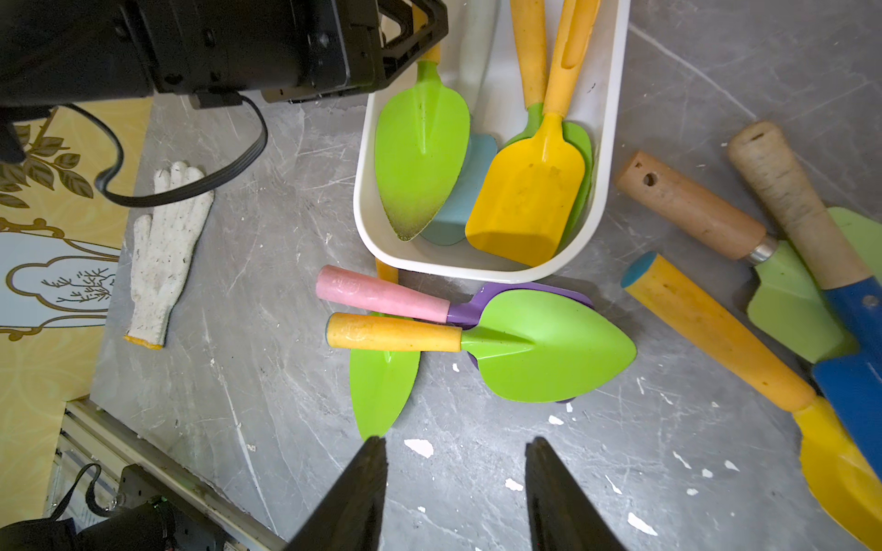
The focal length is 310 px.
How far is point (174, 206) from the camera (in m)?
0.421
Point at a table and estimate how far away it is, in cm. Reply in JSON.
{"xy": [267, 267], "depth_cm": 34.4}
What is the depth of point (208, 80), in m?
0.121
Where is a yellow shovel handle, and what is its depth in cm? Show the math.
Pixel: (393, 331)
Edges: (327, 329), (461, 340)
Apparent size = √((461 - 327)² + (340 - 329)²) = 134 px
True size ≈ 9.9 cm
Distance = focal length × true size / apparent size = 310 × 9.9 / 134 = 22.9 cm
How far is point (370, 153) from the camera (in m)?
0.226
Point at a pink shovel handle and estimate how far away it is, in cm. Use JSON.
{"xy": [382, 295], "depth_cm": 23.3}
